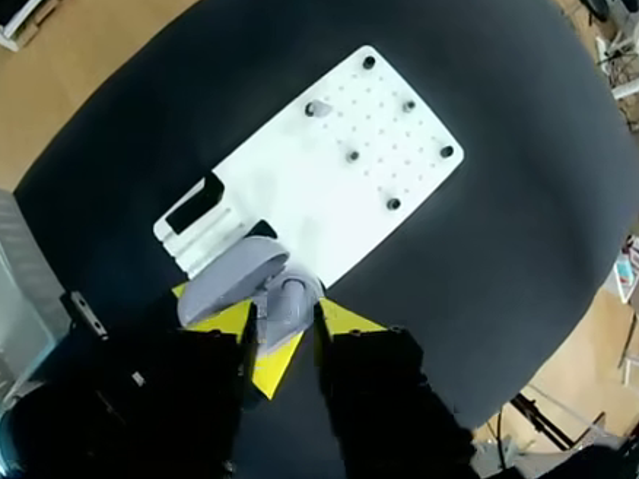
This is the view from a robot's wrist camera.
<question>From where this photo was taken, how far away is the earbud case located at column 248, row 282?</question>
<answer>About 10.5 cm from the camera.</answer>
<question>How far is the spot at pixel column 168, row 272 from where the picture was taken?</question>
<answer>Approximately 29.5 cm.</answer>
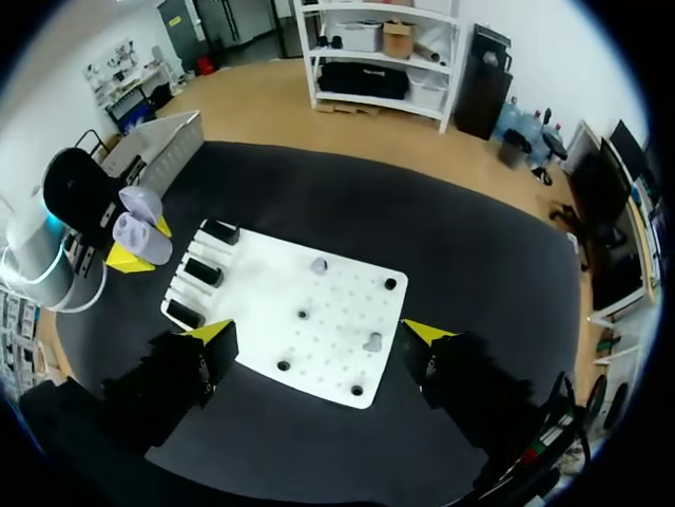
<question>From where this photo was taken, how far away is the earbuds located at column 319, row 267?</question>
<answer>About 23.2 cm from the camera.</answer>
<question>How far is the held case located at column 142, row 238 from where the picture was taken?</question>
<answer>Approximately 10.0 cm.</answer>
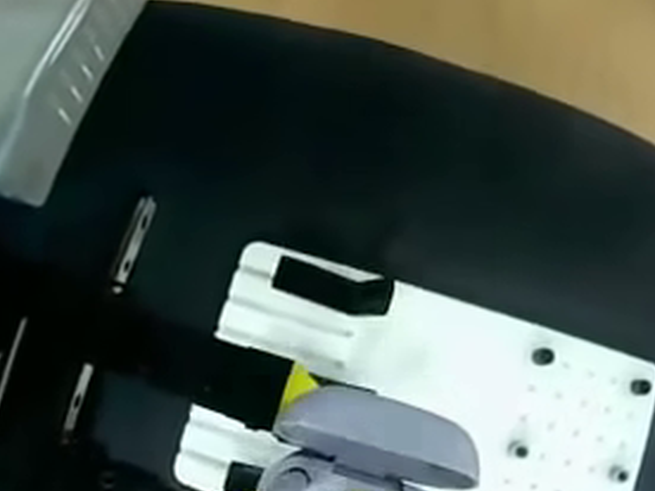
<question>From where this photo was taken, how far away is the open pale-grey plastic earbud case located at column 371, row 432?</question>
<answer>About 10.6 cm from the camera.</answer>
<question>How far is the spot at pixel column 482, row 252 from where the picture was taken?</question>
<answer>Approximately 32.0 cm.</answer>
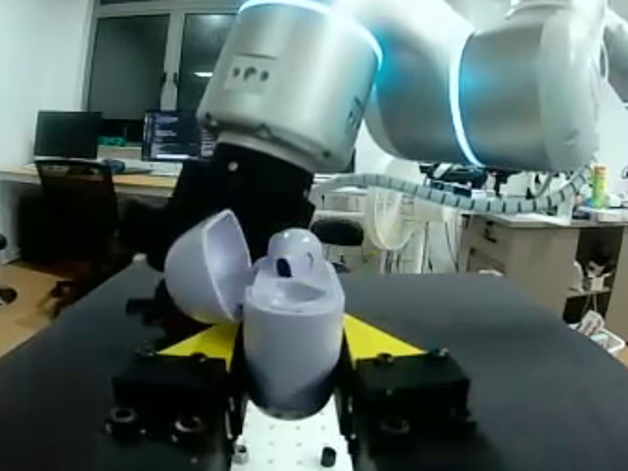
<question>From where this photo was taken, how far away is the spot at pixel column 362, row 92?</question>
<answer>About 21.0 cm from the camera.</answer>
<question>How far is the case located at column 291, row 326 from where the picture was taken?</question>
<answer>Approximately 9.1 cm.</answer>
